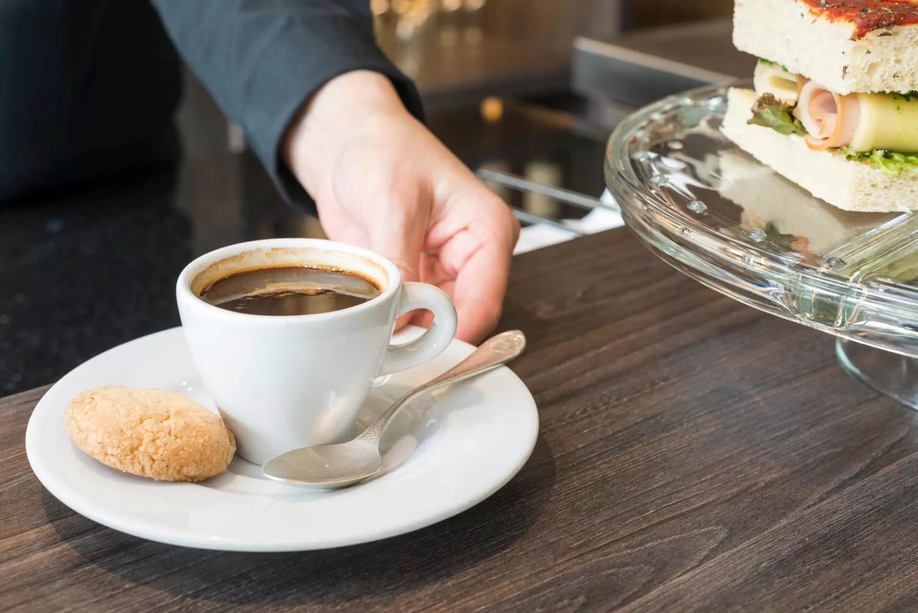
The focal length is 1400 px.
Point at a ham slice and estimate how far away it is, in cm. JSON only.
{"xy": [826, 116], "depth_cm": 55.6}
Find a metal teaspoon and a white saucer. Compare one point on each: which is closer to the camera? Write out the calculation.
Metal teaspoon: at (366, 444), depth ≈ 44.6 cm
White saucer: at (279, 512), depth ≈ 40.2 cm
Compare the depths: 40.2 < 44.6
Closer: white saucer
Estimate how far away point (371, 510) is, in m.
0.400
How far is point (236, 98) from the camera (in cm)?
70.0
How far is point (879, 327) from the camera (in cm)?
45.0
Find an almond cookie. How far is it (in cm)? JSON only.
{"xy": [151, 433], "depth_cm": 41.7}
